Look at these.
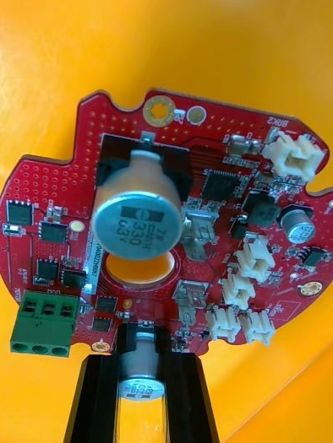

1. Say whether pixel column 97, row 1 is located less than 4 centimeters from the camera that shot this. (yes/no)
No.
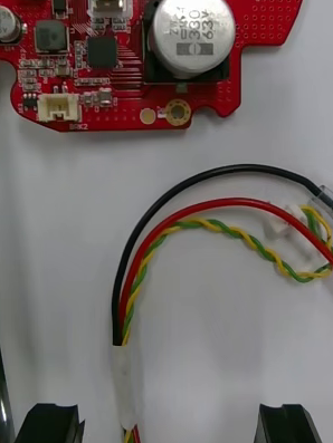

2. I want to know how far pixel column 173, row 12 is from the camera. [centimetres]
Approximately 8.0 centimeters.
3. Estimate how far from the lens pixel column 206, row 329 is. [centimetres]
Approximately 11.7 centimeters.
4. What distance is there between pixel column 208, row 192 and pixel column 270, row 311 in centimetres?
Approximately 3.6 centimeters.
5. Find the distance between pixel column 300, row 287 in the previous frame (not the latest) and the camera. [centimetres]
Approximately 10.9 centimeters.
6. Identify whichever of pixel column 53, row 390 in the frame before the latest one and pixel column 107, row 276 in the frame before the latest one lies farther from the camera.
Pixel column 53, row 390 in the frame before the latest one.
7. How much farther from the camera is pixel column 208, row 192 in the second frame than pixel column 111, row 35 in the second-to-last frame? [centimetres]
2.3 centimeters.
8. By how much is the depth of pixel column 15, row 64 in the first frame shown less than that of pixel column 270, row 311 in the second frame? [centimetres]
3.1 centimeters.
